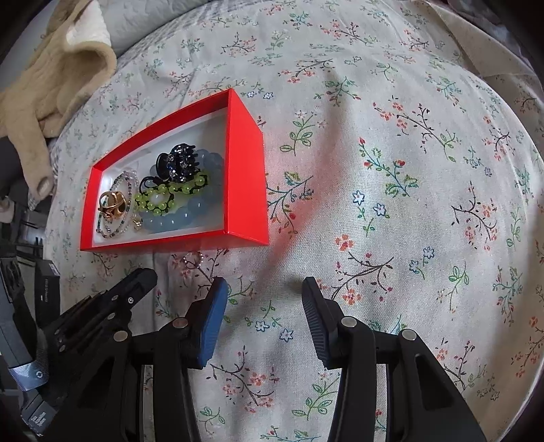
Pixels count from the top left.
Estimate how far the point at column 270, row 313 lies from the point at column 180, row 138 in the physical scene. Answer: roughly 5.5 inches
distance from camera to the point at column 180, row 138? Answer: The point at column 180, row 138 sits about 5.3 inches away.
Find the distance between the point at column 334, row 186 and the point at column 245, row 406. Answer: ~6.8 inches
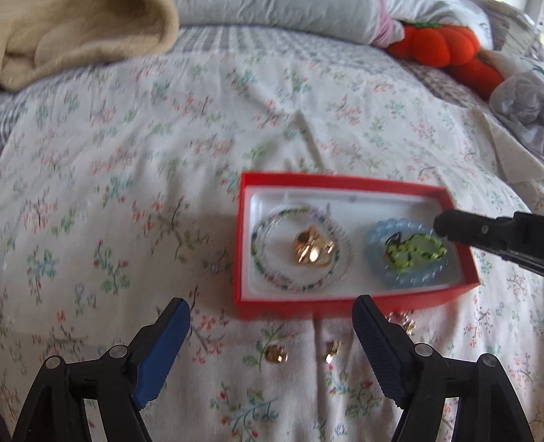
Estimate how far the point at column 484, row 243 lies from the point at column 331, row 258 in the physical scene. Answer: roughly 4.1 inches
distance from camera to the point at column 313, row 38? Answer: The point at column 313, row 38 sits about 19.4 inches away.
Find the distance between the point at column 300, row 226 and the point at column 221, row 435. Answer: ~6.4 inches
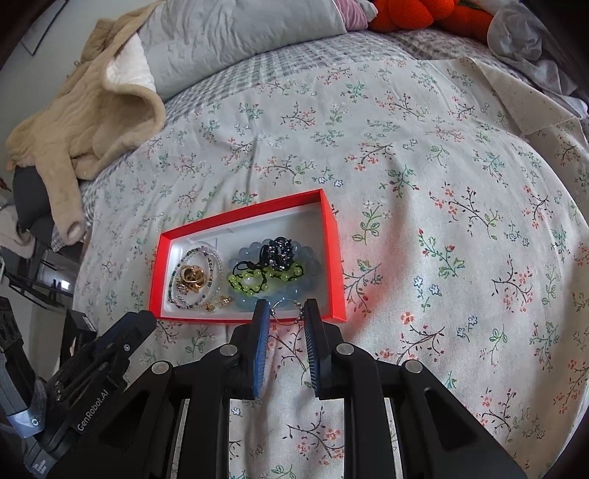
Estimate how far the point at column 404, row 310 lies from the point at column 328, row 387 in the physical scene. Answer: roughly 4.8 inches
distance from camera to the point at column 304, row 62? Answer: The point at column 304, row 62 sits about 12.8 inches away.
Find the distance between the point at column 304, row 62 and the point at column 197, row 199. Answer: ~13.0 inches
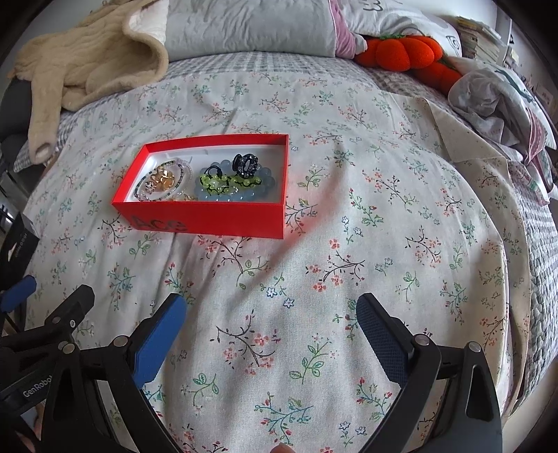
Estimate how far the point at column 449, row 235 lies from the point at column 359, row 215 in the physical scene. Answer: roughly 5.3 inches
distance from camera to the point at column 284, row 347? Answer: The point at column 284, row 347 sits about 6.2 inches away.
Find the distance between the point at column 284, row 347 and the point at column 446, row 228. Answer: ~9.7 inches
